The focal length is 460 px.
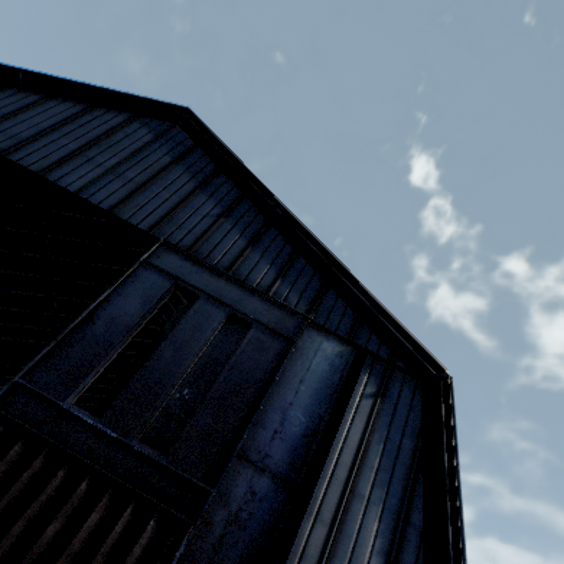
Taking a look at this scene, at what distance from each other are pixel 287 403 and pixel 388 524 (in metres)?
3.35

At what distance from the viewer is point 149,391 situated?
9.55 meters

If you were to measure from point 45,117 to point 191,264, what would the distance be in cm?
773

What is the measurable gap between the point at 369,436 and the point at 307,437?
1.58 metres

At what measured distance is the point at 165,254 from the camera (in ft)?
41.1

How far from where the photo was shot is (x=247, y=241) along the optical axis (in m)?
14.1

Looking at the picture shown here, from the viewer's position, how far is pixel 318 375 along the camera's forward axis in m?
11.4

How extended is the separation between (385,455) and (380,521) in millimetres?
1573

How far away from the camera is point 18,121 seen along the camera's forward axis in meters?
14.9

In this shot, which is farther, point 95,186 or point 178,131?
point 178,131

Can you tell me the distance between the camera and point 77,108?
16.4m

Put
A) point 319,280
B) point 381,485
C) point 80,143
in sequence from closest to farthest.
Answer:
point 381,485
point 319,280
point 80,143

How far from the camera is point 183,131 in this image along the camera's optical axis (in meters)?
17.3

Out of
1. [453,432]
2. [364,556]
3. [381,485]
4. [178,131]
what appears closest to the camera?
[364,556]

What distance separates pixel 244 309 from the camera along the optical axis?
12.0 meters

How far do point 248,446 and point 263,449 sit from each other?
322 mm

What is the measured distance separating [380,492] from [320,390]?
2681 millimetres

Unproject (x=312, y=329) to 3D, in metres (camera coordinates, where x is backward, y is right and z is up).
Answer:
(-12.38, 0.81, -1.32)

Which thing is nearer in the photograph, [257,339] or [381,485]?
[381,485]

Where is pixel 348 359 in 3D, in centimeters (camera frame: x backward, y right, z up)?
(-1201, 173, -208)

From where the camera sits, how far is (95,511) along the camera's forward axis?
7598mm

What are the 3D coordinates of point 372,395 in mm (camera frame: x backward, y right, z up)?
(-11439, 2281, -2898)
